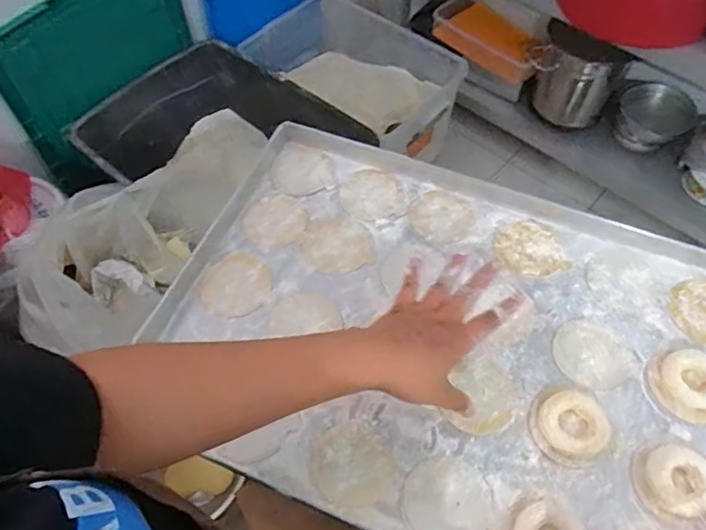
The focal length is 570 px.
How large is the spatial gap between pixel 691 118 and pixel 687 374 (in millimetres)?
1234

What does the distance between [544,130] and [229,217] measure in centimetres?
136.6

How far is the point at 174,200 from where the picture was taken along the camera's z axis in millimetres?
1116

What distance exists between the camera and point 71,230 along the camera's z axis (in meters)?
1.02

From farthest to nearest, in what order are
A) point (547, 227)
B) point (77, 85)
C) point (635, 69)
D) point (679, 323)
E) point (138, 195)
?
point (635, 69) > point (77, 85) > point (138, 195) > point (547, 227) > point (679, 323)

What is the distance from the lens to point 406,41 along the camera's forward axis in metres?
1.81

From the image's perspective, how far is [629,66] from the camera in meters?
1.51

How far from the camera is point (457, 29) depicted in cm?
174.9

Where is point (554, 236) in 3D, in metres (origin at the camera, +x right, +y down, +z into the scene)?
(0.233, -0.033, 0.663)

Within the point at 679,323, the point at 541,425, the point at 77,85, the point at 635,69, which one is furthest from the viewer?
the point at 635,69

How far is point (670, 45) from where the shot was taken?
135.0cm

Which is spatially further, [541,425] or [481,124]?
[481,124]

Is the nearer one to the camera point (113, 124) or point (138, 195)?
point (138, 195)

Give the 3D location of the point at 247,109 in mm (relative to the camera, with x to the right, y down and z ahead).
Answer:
(-289, -427, 1576)

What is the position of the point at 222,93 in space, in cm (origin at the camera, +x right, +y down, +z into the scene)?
(-34.9, -46.0, 154.0)

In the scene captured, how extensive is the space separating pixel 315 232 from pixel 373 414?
0.22 meters

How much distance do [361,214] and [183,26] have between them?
0.98 m

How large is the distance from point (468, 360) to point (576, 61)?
124.6 centimetres

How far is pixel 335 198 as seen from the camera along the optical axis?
27.56 inches

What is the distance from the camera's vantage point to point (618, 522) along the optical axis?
0.51 meters

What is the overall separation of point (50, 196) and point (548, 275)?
3.545 ft

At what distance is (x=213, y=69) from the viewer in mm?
1499

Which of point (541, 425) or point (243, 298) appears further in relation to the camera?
point (243, 298)
